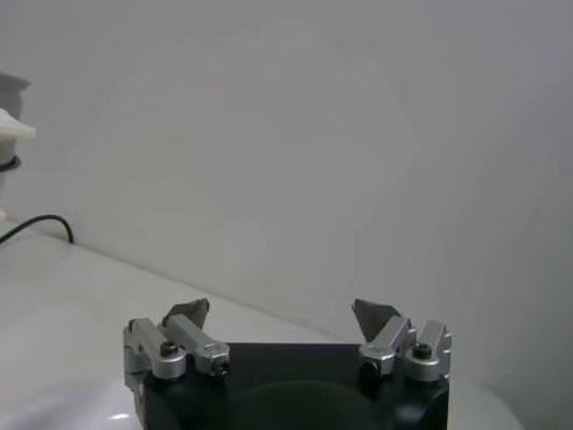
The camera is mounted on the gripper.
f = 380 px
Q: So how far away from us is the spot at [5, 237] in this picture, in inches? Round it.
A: 20 inches or so.
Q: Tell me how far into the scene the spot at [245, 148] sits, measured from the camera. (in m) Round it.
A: 0.51 meters from the camera.
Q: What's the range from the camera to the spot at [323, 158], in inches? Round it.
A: It's roughly 19 inches from the lens.
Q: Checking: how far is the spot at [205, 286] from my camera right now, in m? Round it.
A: Depth: 0.55 meters.
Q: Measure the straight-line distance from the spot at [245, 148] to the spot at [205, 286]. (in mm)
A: My estimate is 206 millimeters.
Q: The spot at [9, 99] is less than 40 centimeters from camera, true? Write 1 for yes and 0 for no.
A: 1
